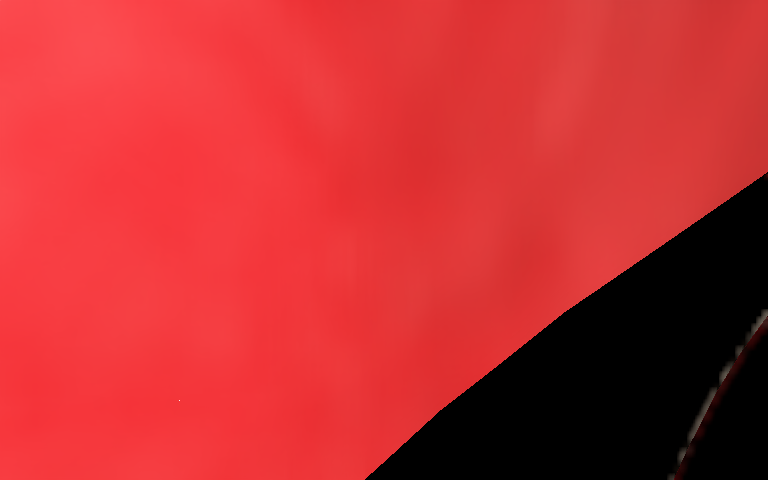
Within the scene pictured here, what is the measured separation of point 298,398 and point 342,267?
113 mm

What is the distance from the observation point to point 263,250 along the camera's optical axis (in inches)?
15.60

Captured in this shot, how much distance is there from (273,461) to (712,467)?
0.960 feet

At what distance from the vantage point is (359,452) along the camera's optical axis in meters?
0.30

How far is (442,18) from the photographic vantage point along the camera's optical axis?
0.878ft

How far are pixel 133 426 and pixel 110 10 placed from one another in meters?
0.36

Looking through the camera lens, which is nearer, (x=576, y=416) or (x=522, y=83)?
(x=576, y=416)

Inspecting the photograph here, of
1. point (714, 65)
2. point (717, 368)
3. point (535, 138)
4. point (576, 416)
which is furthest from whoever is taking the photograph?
point (535, 138)

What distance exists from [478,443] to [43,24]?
1.589ft

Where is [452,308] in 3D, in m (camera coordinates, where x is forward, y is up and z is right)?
(0.278, -0.045, 0.045)

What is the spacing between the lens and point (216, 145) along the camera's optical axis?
40.3 cm

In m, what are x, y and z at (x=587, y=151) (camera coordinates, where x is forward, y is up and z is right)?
(0.184, 0.038, 0.088)

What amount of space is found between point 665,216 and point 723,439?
68 mm

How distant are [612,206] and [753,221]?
0.12 meters

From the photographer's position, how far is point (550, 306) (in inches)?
7.90

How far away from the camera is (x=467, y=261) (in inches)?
10.66

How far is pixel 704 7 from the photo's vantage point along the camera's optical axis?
12.9 centimetres

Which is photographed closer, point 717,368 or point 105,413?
point 717,368

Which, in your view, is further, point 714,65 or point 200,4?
point 200,4

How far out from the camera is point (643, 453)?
10.7 cm

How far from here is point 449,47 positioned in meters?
0.27

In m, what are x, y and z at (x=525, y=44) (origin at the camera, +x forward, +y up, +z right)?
(0.218, 0.100, 0.072)

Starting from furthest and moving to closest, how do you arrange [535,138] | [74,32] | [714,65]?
[74,32] → [535,138] → [714,65]
